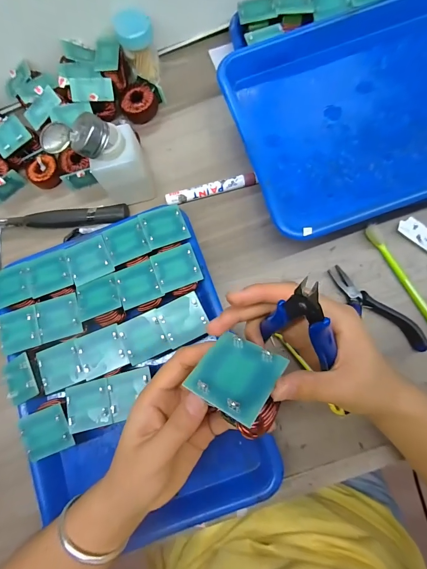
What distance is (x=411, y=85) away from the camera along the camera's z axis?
0.363m

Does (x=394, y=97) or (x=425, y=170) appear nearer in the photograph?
(x=425, y=170)

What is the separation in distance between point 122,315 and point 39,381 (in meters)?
0.105

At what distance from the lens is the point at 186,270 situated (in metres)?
0.308

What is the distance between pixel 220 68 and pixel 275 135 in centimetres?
10.2

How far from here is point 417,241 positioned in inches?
13.58

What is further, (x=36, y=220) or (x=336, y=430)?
(x=36, y=220)

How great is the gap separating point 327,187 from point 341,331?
21.6 cm

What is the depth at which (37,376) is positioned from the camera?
0.962ft

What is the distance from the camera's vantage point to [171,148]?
39.8cm

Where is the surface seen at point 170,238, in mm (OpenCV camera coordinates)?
(-48, -51, 319)

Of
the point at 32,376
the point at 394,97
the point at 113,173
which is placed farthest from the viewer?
the point at 394,97

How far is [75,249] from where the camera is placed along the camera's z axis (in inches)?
12.63

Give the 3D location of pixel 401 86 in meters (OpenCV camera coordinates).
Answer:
(0.228, -0.240, 0.363)

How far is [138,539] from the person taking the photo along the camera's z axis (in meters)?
0.262

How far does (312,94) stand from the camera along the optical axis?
0.367m

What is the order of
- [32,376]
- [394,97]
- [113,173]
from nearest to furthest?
[32,376]
[113,173]
[394,97]

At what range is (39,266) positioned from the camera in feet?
1.056

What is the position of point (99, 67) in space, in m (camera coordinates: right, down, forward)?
(-0.149, -0.281, 0.375)

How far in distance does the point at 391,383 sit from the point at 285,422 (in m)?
0.150

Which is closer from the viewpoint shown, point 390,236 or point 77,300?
point 77,300

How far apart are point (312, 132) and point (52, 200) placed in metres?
0.353

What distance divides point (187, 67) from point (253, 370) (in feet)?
1.487
